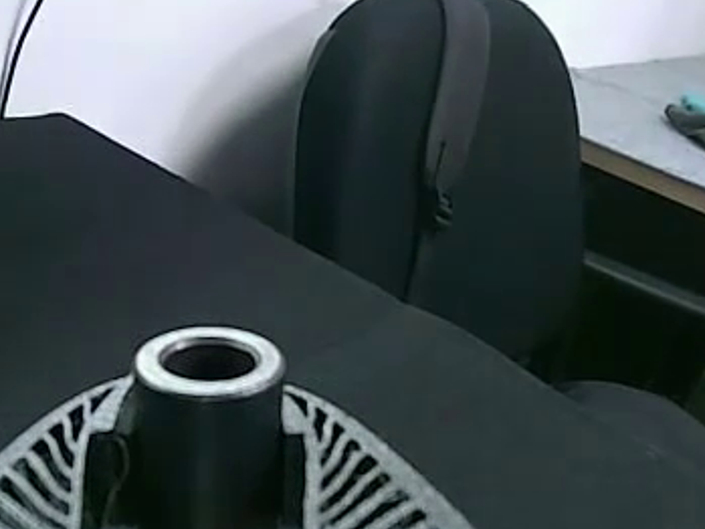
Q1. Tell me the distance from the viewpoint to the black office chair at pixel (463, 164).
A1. Around 101.0 centimeters.

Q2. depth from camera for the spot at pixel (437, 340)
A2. Around 50.4 centimeters.

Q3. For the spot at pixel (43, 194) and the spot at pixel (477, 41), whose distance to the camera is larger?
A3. The spot at pixel (477, 41).

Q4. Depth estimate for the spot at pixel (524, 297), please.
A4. Around 120.0 centimeters.

